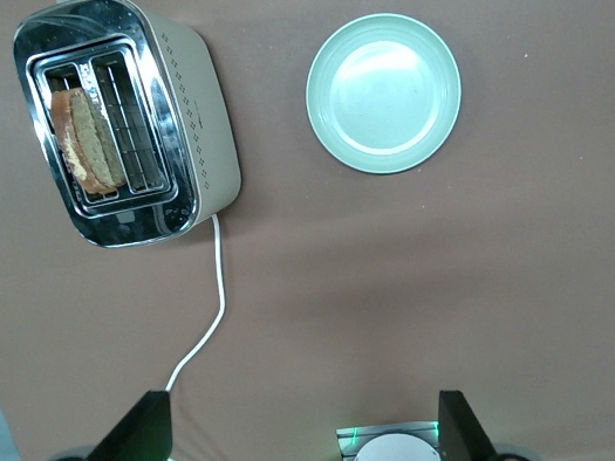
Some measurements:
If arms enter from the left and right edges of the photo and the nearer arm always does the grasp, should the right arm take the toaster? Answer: No
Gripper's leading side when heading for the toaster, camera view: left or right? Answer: Left
